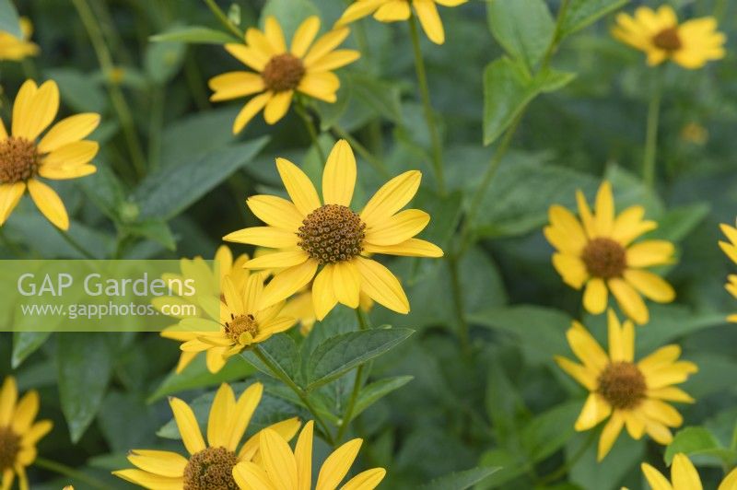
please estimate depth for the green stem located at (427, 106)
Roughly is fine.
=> roughly 19 inches
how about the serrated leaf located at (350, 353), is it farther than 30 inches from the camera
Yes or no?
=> no
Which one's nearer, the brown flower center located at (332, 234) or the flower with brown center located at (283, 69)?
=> the brown flower center
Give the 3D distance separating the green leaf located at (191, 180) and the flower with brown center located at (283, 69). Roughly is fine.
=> roughly 2 inches
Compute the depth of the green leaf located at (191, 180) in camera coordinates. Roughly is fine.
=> roughly 19 inches
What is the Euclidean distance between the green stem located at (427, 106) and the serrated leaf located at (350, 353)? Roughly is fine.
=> roughly 5 inches
